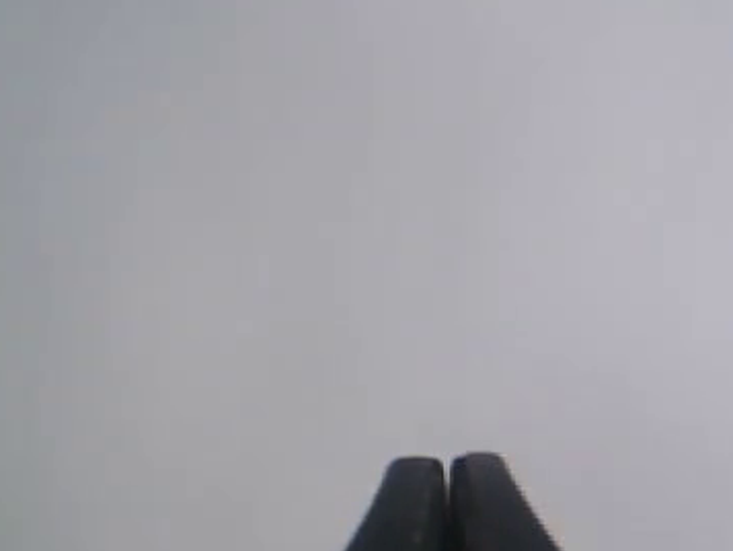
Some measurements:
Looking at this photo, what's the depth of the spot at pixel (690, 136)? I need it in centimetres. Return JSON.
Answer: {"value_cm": 50.0}
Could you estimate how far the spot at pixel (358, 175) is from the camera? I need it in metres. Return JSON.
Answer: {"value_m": 0.587}
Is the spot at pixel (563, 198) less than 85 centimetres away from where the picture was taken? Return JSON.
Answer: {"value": true}
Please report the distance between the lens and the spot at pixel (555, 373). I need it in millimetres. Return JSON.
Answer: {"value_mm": 553}
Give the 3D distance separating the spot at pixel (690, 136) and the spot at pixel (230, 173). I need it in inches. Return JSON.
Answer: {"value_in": 10.9}
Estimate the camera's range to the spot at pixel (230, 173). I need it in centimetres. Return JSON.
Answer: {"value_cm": 62.8}
